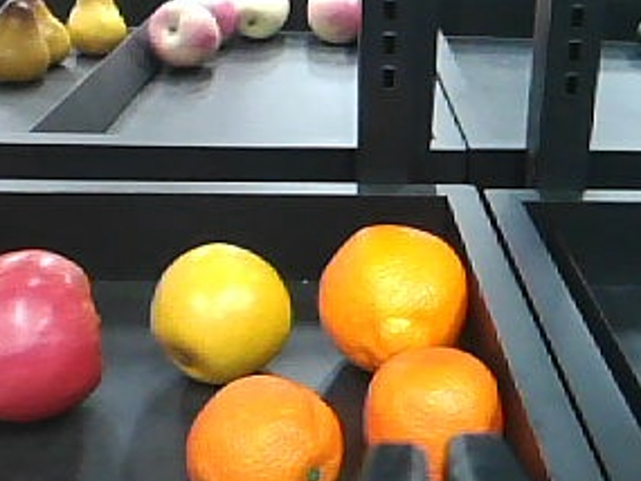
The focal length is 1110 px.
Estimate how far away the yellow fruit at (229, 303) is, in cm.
64.8
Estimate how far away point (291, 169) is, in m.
0.90
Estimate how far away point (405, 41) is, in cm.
79.6
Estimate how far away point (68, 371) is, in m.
0.60
